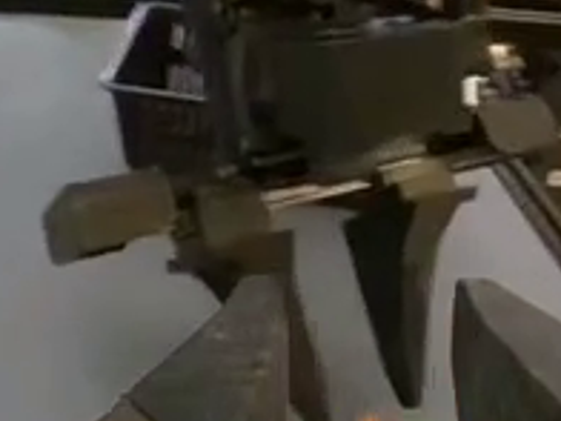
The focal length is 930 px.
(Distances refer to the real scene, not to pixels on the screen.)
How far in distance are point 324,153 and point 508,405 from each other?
0.208 meters

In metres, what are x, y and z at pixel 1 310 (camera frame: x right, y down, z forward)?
(-0.108, 0.039, 0.358)

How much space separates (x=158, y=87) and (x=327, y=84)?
24.5 centimetres

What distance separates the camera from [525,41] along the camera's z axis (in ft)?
2.254

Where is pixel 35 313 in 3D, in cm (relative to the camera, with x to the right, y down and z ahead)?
(-9.5, 4.0, 36.0)

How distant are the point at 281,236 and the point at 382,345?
69 millimetres

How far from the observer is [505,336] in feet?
0.281

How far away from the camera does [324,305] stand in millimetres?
390

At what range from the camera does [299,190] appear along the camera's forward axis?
309 mm

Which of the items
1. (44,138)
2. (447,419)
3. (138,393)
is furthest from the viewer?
(44,138)

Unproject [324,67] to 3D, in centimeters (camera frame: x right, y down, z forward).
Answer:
(1.3, -4.3, 27.6)

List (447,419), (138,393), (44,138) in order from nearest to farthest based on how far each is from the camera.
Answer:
(138,393) → (447,419) → (44,138)

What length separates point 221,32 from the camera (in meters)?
0.306

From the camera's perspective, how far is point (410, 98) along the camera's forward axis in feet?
0.894

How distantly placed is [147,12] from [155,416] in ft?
1.459

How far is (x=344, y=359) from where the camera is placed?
0.364 m

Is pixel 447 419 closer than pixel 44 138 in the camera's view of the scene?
Yes

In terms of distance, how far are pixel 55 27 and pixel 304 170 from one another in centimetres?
34.2

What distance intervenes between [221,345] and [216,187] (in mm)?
211

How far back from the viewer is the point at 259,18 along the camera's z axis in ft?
0.987

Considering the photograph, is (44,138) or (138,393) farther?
(44,138)

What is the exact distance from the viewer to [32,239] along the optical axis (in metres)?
0.398
